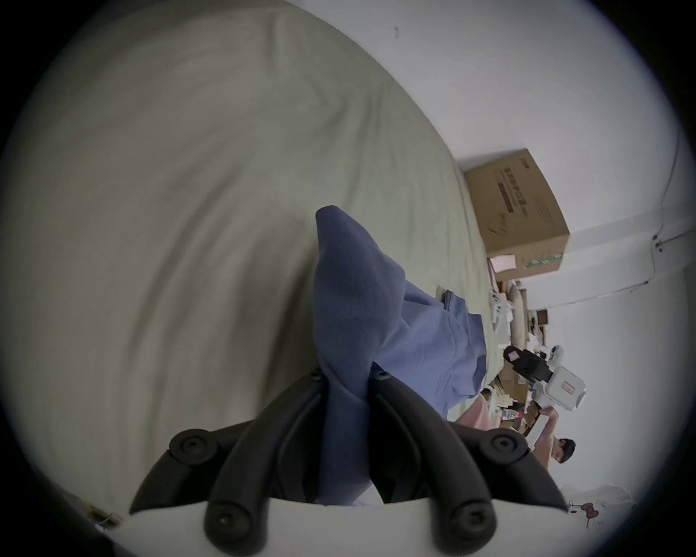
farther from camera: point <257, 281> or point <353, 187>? Point <353, 187>.
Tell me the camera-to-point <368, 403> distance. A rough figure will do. Approximately 83 mm.
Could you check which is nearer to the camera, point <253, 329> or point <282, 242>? Point <253, 329>.
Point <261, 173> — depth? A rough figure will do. Approximately 129 mm.
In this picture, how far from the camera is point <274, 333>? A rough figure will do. Approximately 119 mm.
